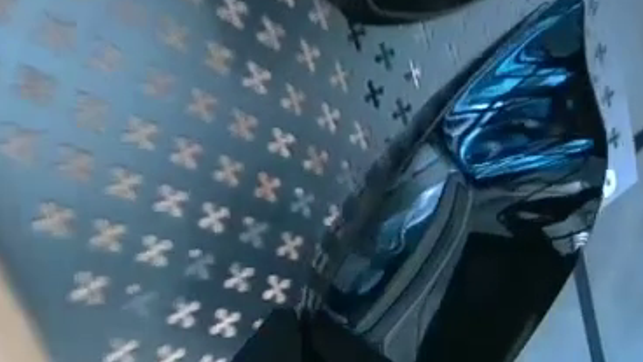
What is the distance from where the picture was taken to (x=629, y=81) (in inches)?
79.06

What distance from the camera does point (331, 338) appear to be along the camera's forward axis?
9.0cm

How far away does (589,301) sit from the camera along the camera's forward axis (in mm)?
1921

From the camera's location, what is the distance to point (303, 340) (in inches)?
3.56
